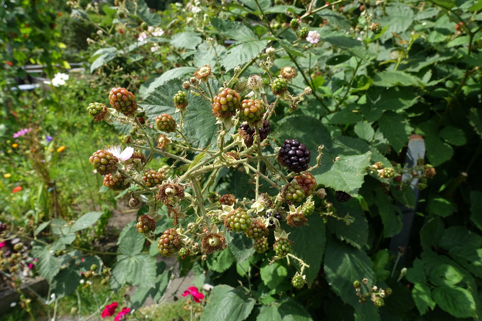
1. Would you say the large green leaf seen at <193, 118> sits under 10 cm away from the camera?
no
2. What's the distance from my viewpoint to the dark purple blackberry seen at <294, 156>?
approx. 19.7 cm
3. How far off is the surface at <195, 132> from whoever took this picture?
approx. 26.4 cm
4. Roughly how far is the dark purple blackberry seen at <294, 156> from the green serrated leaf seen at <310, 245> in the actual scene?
approx. 11.3 cm
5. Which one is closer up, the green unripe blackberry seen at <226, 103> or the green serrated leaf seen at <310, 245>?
the green unripe blackberry
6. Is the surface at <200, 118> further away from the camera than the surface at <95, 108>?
yes
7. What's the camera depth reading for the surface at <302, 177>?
approx. 20.1 cm
